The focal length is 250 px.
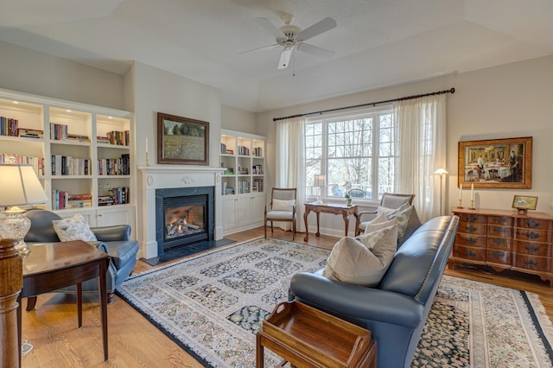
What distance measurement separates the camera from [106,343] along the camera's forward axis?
178 cm

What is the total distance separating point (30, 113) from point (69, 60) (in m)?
0.92

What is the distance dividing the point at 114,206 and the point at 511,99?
19.1 ft

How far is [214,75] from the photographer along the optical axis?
14.9 ft

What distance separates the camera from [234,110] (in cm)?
589

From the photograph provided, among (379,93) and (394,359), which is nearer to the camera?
(394,359)

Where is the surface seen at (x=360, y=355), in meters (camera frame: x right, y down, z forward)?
(0.38, 0.77, 1.12)

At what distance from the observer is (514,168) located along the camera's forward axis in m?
3.50

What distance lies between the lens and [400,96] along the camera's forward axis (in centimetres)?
439

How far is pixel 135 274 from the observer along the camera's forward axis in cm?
319

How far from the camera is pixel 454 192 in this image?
13.0ft

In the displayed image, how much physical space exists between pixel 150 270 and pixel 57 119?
7.78 feet

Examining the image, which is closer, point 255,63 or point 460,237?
point 460,237

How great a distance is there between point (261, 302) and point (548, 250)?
3.40 m

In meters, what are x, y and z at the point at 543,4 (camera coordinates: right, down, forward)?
(2.58, -1.73, 2.43)

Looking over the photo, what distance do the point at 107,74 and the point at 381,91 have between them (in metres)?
4.55

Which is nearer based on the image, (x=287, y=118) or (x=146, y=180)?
(x=146, y=180)

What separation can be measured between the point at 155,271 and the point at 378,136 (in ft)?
14.0

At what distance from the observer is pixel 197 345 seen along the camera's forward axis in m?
1.92

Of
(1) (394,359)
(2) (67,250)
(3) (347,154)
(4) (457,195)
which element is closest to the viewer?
(1) (394,359)

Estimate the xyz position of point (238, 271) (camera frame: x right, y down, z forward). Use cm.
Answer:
(-50, 115, 329)

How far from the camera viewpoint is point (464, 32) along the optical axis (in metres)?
3.26

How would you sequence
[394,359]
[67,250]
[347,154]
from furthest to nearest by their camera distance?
[347,154], [67,250], [394,359]
